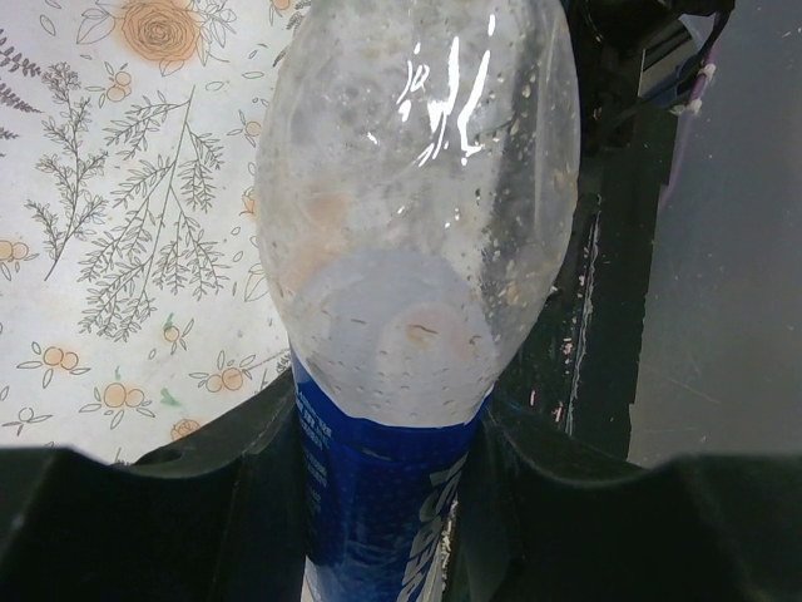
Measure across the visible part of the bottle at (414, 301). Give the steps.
Actual span ≈ 4.6 cm
Opposite edges: (275, 301), (543, 301)
Span in pixels = 543 - 275 = 268 px
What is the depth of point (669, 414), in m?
0.374
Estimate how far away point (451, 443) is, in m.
0.089
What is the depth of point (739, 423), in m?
0.395
